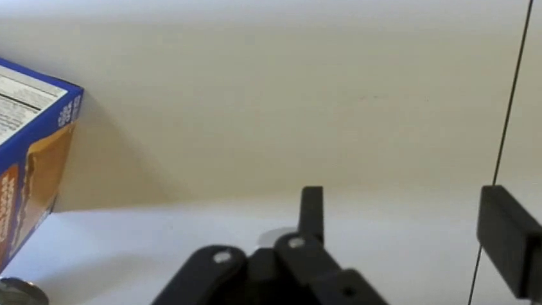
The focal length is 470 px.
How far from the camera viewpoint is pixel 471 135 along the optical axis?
0.918ft

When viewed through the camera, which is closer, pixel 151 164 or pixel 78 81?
pixel 78 81

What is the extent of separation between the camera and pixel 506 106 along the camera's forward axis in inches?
10.66

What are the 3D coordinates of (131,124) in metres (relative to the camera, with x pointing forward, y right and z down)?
(0.283, -0.080, -0.016)

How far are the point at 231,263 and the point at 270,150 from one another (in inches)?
6.94

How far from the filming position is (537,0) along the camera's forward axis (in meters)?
0.24

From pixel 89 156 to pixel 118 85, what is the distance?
49 mm

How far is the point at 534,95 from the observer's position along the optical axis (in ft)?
0.88

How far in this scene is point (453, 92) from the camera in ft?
0.88

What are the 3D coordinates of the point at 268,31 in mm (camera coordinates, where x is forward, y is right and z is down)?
(258, -1, -66)

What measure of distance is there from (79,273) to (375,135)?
0.22m

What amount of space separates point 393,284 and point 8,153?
0.822 ft

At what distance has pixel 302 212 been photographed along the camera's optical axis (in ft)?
0.47

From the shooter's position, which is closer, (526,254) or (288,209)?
(526,254)

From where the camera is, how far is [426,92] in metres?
0.27

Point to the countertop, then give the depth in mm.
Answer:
(291,108), 276 mm

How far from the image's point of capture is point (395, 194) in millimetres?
299

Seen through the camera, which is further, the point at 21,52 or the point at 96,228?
the point at 96,228
